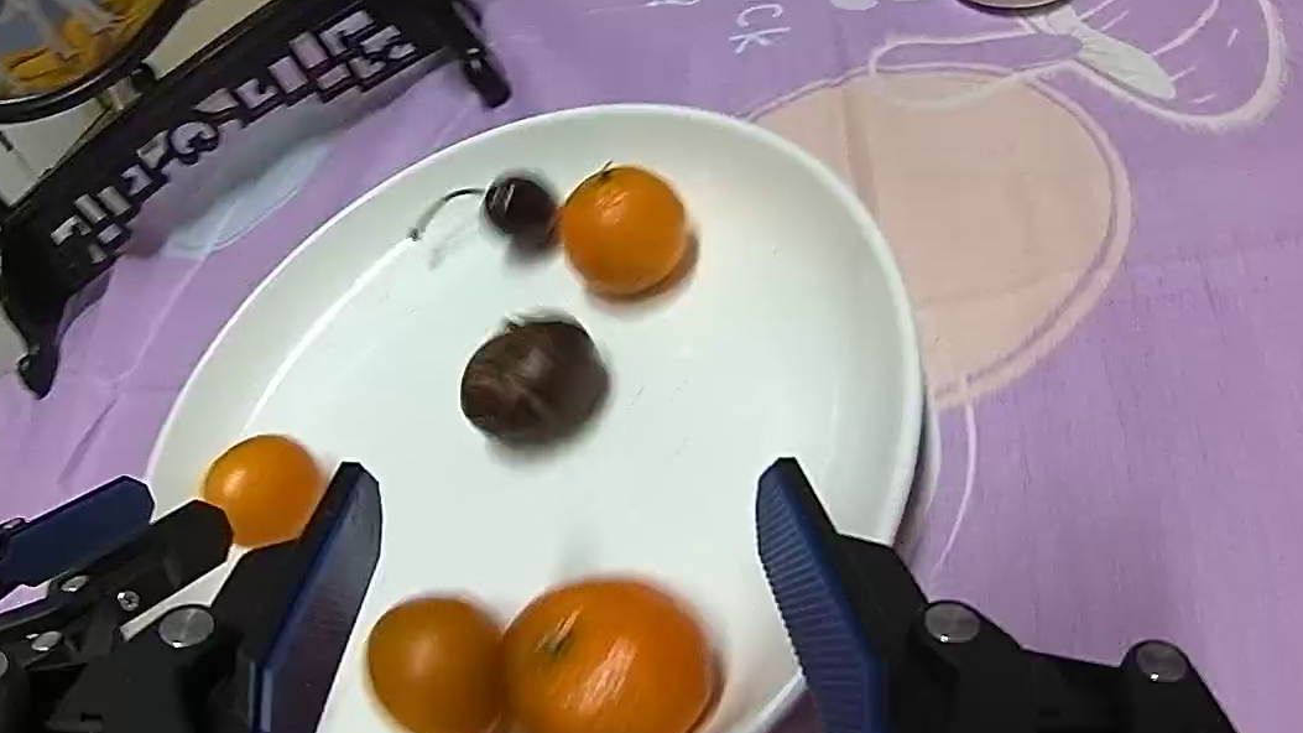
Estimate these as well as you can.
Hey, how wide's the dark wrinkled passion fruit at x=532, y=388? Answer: It's about 4.1 centimetres across.
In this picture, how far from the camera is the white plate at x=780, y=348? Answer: Depth: 20.8 centimetres.
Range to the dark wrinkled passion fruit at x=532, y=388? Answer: About 21.0 centimetres from the camera.
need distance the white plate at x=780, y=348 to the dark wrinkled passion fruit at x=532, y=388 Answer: Somewhere around 7.0 centimetres.
